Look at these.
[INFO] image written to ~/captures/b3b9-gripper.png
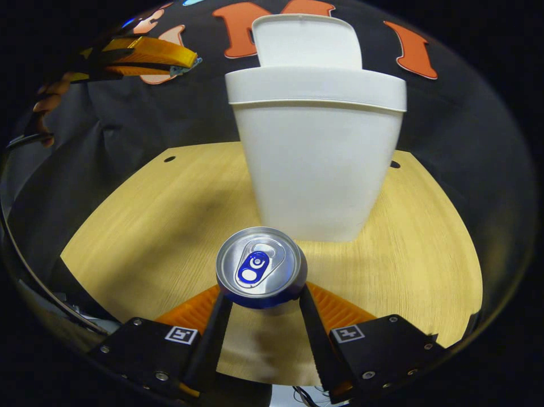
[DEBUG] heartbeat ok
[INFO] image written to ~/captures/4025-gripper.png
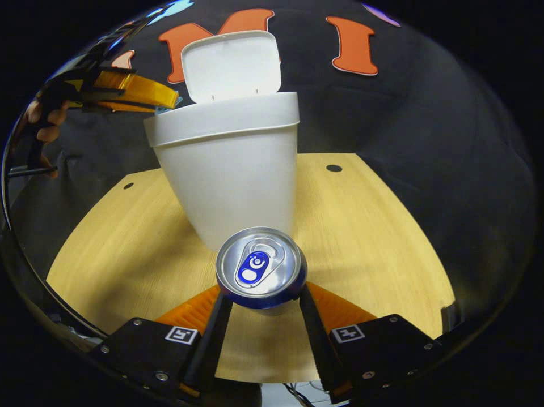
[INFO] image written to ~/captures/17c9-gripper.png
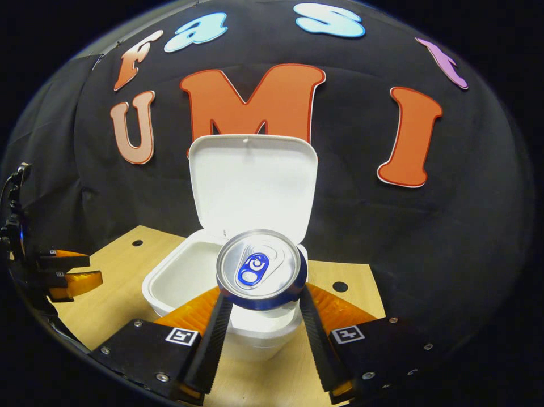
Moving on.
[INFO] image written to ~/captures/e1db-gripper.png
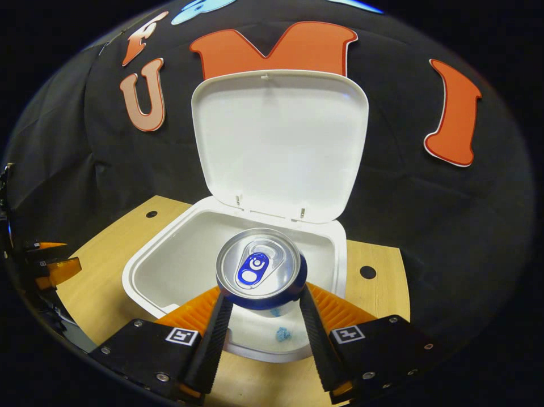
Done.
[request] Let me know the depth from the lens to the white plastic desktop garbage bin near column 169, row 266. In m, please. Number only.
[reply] 0.179
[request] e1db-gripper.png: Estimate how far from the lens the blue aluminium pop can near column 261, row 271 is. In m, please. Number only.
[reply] 0.103
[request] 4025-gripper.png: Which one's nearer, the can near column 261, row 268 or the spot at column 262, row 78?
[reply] can near column 261, row 268
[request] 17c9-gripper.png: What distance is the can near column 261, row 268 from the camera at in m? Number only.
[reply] 0.104
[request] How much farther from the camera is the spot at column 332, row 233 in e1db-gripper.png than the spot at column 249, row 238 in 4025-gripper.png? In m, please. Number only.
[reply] 0.091
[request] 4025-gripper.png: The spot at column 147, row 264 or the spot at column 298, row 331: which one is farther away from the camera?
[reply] spot at column 147, row 264
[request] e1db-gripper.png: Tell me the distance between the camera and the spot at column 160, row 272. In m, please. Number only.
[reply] 0.163
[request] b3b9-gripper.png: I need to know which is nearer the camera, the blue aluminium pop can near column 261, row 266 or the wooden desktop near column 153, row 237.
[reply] blue aluminium pop can
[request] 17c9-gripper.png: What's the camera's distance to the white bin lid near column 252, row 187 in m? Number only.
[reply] 0.250
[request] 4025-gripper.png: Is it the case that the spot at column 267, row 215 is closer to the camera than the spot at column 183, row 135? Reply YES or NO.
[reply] NO.
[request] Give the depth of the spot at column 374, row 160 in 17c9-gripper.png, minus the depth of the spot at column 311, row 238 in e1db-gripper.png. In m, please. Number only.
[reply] 0.143
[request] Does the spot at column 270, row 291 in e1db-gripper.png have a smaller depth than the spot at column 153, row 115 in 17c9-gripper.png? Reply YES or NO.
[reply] YES.
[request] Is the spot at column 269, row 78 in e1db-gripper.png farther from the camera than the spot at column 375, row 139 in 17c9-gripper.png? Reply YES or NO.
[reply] NO.
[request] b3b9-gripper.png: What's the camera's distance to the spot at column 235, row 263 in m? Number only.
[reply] 0.107
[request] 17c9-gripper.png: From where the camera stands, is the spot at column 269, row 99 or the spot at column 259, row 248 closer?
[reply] spot at column 259, row 248
